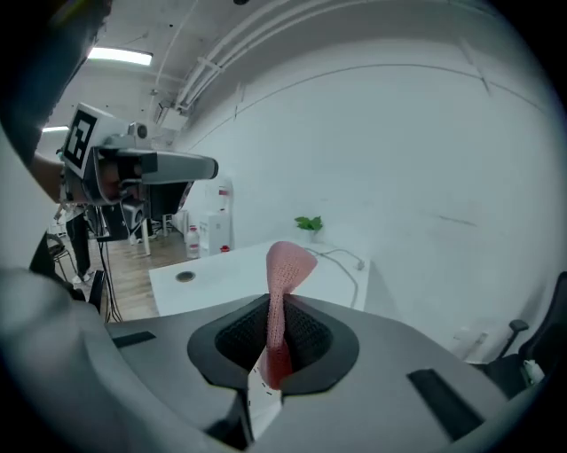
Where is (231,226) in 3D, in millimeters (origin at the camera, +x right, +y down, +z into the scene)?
(-637, 0, 1577)

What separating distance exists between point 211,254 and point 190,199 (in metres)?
1.717

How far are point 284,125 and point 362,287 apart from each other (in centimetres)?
124.5

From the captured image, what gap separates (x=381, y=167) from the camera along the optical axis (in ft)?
2.096

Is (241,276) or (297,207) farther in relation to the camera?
(297,207)

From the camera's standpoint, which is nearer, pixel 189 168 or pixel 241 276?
pixel 189 168

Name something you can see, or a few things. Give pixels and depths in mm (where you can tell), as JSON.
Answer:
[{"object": "table", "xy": [221, 276], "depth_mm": 415}, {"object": "cloth", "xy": [285, 276]}]

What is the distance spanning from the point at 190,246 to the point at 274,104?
2.316 metres

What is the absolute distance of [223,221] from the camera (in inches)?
58.37

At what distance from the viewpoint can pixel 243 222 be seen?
4.685 ft

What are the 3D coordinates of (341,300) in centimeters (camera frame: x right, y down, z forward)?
(16.7, 21.6, 34.4)

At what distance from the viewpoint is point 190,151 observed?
7.770ft

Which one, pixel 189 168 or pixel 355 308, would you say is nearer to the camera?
pixel 189 168

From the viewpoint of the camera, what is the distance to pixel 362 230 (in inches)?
29.44

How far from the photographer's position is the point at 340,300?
1.127 ft

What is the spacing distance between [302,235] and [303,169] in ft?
1.572

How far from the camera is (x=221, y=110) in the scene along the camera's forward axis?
1.565 m

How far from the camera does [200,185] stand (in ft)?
6.813
